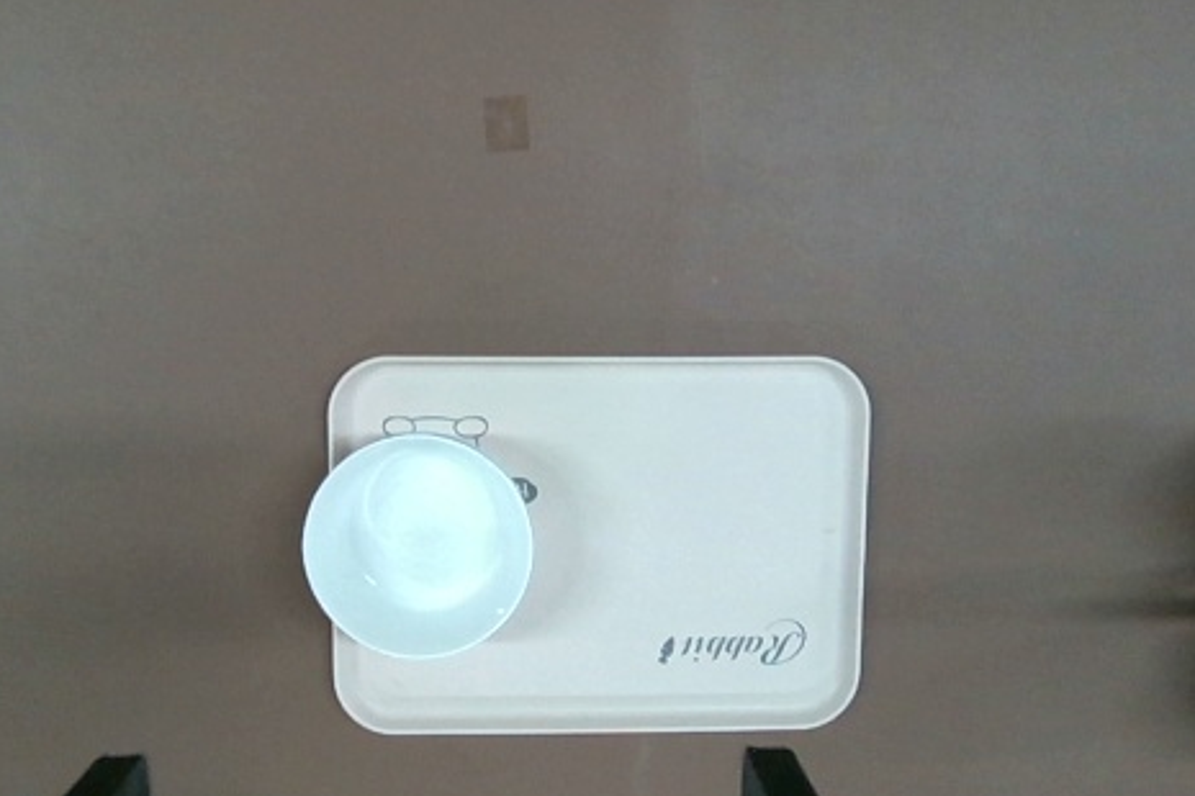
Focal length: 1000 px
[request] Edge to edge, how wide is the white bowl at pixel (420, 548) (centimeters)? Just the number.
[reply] 12.1
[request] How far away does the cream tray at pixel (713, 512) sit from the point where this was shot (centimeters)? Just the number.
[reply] 57.6
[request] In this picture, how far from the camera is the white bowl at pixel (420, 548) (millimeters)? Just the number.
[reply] 557
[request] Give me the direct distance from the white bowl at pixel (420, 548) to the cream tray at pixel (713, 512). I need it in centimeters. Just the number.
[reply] 16.9
